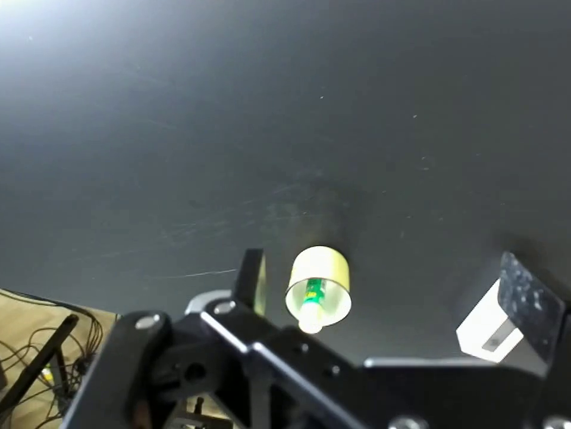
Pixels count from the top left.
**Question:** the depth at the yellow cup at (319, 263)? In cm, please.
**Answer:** 63.4

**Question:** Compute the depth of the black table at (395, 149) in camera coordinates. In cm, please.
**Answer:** 57.6

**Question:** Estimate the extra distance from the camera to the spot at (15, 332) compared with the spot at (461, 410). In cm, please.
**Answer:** 196.9

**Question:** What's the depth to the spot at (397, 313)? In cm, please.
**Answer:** 72.8

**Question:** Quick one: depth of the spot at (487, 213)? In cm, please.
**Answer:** 60.7

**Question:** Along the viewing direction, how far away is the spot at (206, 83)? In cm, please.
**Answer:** 56.5

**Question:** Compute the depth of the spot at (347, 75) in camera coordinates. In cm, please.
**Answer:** 53.5

